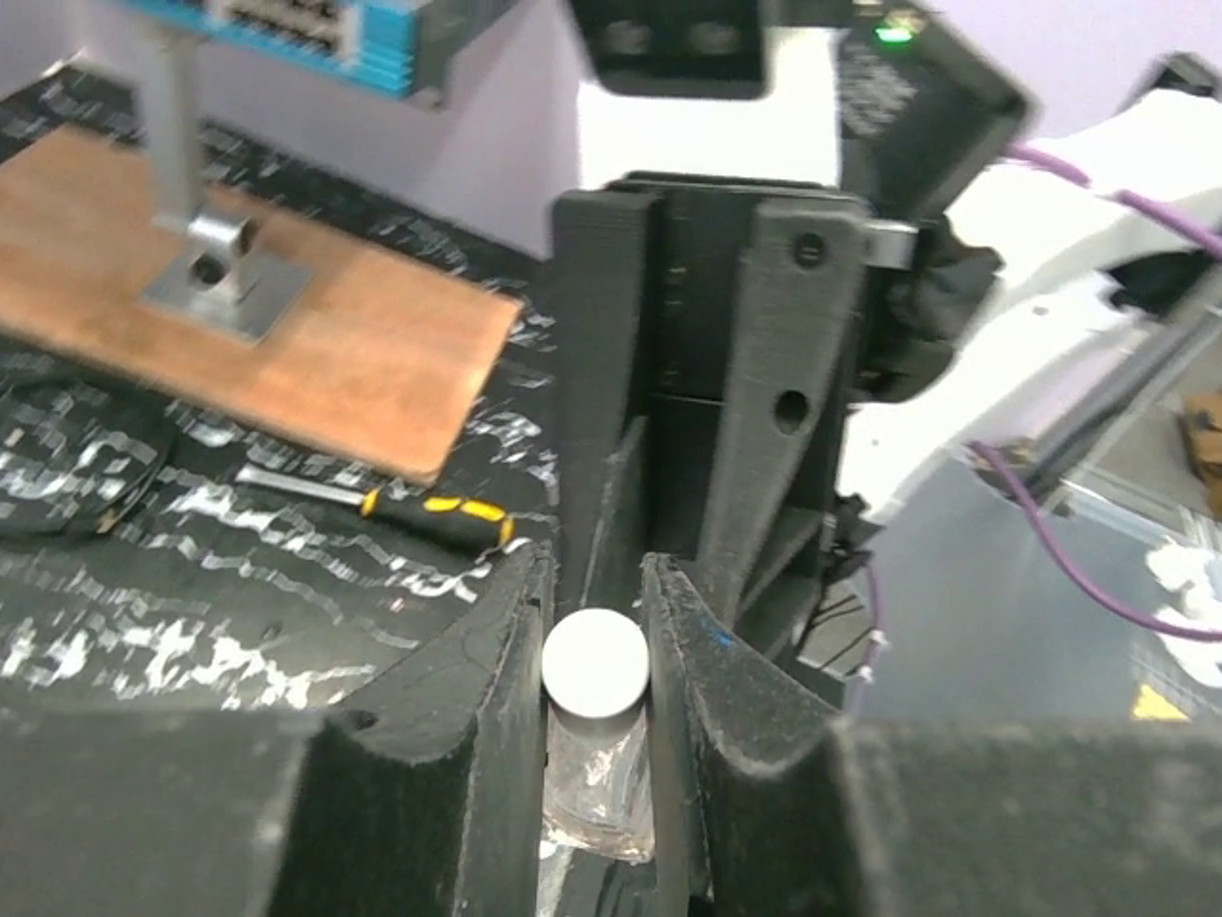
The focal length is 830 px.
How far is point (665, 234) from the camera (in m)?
0.187
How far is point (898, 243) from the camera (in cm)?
17.7
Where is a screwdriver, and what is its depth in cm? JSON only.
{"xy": [464, 524], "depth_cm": 58.5}
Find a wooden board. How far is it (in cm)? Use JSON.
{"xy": [42, 249], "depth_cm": 63.9}
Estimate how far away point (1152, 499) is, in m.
0.890
